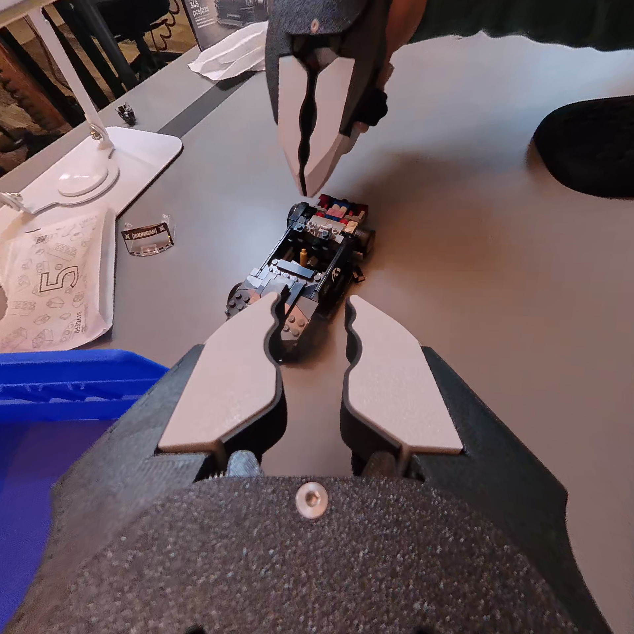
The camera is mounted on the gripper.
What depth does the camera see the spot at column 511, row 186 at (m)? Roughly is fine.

Its depth is about 0.26 m.

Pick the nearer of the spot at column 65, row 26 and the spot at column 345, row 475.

The spot at column 345, row 475, by the look of it.

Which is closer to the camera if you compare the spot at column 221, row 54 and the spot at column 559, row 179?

The spot at column 559, row 179 is in front.

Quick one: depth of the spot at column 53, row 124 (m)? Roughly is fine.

I'd say 1.51 m.

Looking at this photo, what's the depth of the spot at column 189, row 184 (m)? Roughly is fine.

The camera is 0.32 m from the spot at column 189, row 184.

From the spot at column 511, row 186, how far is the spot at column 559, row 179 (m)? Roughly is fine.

Estimated: 0.04 m.

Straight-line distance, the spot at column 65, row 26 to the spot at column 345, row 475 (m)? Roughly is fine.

Estimated: 3.72 m.

